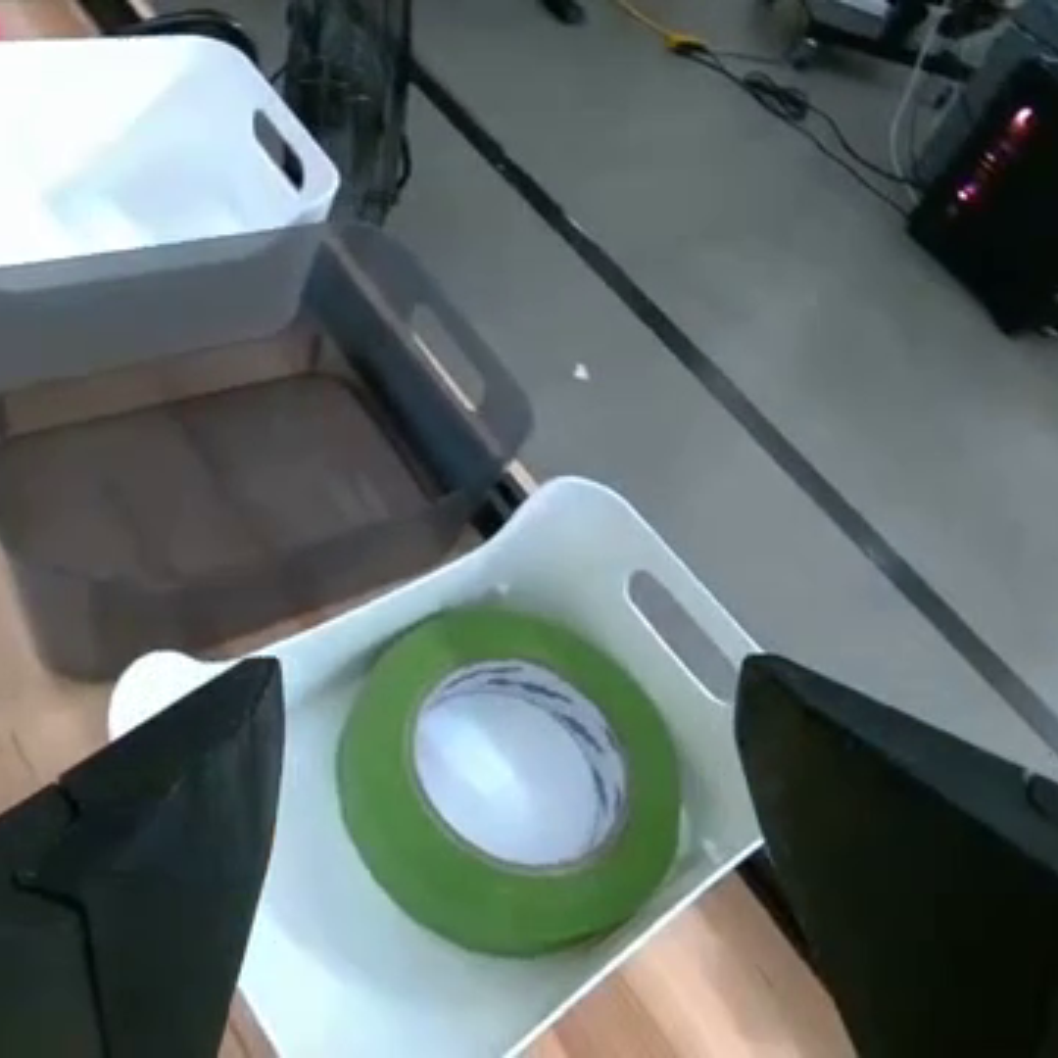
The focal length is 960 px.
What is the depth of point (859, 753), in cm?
8.1
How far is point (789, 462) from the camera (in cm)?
192.2
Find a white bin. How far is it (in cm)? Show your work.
Position in the image: (362, 985)
Edges: (373, 602), (594, 987)
Size in the image = sqrt((594 - 373)**2 + (987 - 602)**2) = 444 px
True size ~ 14.1 cm
Distance = focal length * true size / size in the image = 960 * 14.1 / 444 = 30.5 cm
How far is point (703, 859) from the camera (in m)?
0.327
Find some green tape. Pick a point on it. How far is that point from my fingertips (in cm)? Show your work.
Where the fingertips would meet: pixel (528, 694), depth ~ 10.9 cm
Green tape: pixel (512, 909), depth ~ 30.1 cm
Ahead = object depth - fingertip depth = 30.1 - 10.9 = 19.2 cm
Right of the fingertips ~ 1.4 cm
Down from the fingertips ~ 10.1 cm
Distance = sqrt(ahead**2 + right**2 + down**2) = sqrt(19.2**2 + 1.4**2 + 10.1**2) = 21.7 cm
